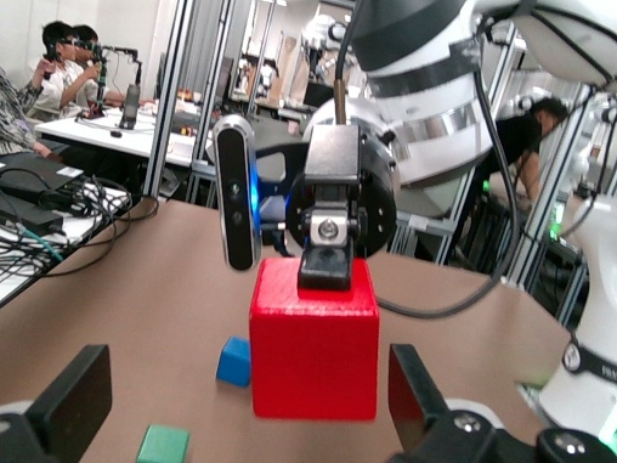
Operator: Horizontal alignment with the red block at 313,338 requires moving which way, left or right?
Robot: Going by the photo, right.
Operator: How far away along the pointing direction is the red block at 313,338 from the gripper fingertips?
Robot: 0.052 metres along the approach axis.
